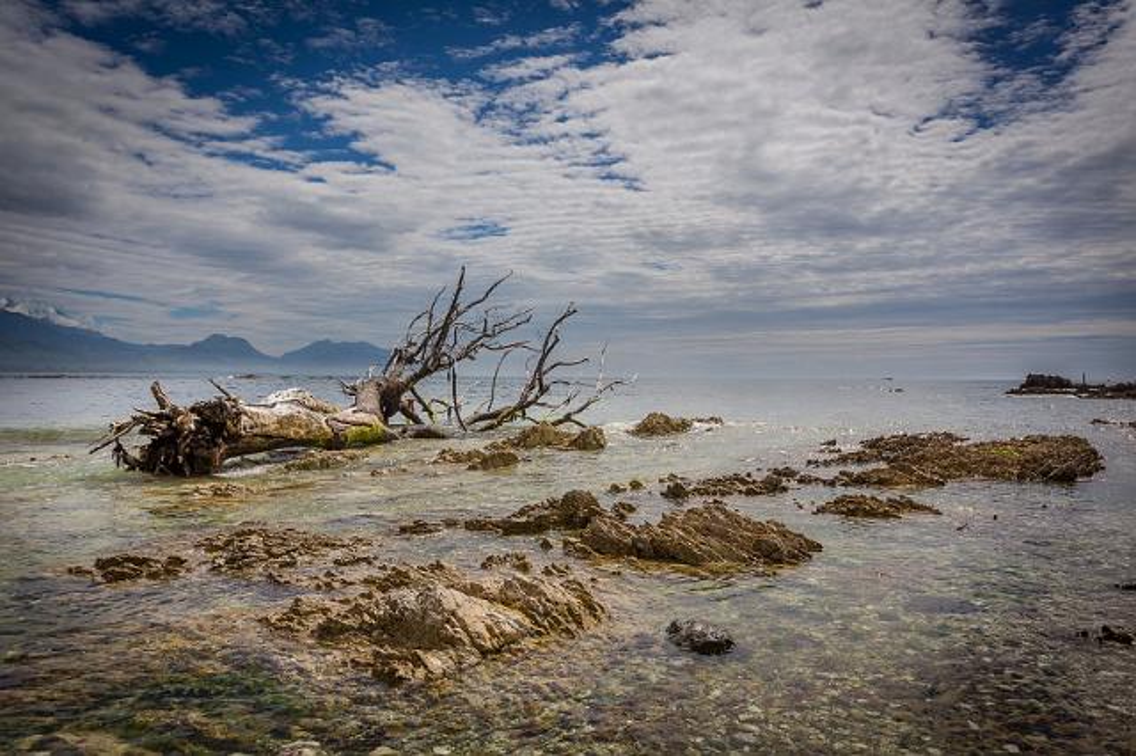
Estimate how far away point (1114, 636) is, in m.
6.88
